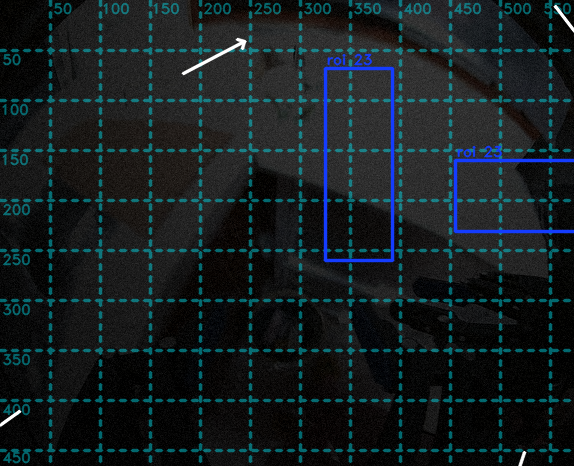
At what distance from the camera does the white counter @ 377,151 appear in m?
0.260 metres.
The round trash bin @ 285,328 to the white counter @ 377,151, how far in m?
0.685 metres.
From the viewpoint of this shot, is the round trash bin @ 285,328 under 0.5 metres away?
Nope.
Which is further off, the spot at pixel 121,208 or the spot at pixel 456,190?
The spot at pixel 456,190.
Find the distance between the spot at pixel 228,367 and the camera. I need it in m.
0.732 metres.
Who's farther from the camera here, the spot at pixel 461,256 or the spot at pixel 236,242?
The spot at pixel 236,242.
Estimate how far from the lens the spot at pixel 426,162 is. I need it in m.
0.264 metres.
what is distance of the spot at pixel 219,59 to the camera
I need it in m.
0.423 metres.
